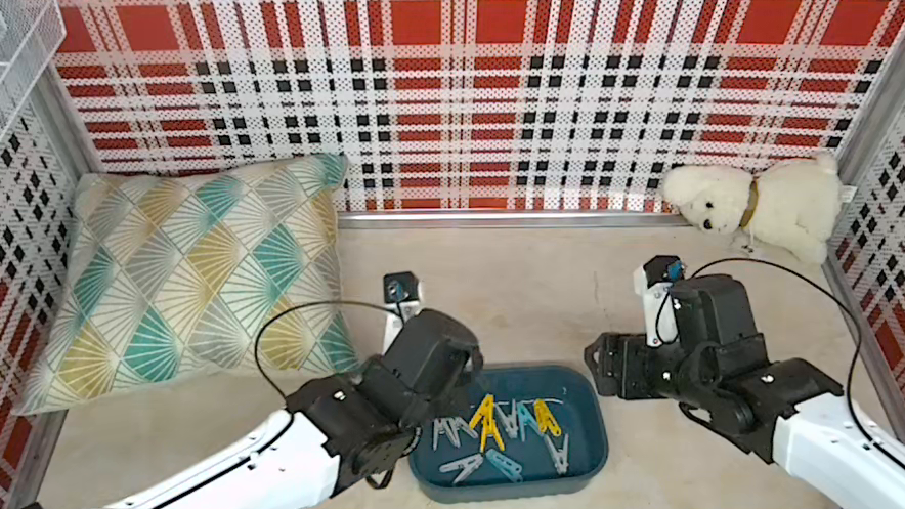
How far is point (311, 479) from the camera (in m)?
0.54
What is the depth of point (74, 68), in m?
1.06
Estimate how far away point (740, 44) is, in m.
1.05
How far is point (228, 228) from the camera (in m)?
1.00
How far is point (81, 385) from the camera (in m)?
0.92
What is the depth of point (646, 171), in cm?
124.5
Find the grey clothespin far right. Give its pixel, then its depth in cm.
(562, 456), 95.3 cm
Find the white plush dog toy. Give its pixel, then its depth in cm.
(795, 206), 115.8 cm
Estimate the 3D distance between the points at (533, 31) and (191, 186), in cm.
52.4
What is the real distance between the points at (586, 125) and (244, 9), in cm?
53.1
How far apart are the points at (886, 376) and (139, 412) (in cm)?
106.6
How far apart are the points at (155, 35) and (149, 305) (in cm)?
37.6
